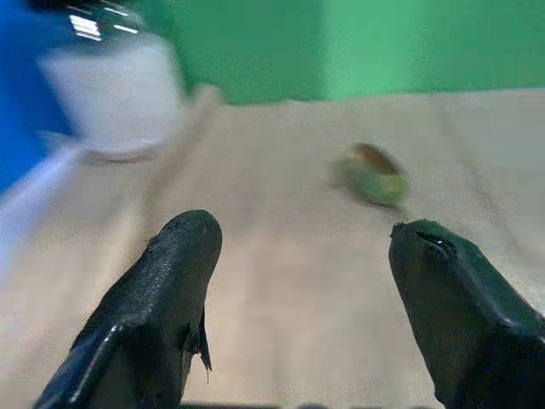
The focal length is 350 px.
Find the distance between point (94, 79) and the camera.

287 mm

For this image, determine the depth of point (318, 244).

248 mm

Depth estimate for point (13, 287), please.

250 mm

Is point (102, 61) nearer the camera than point (264, 293) is? (Y/N)

N

How far off is point (318, 244) from point (94, 79)?

230 mm

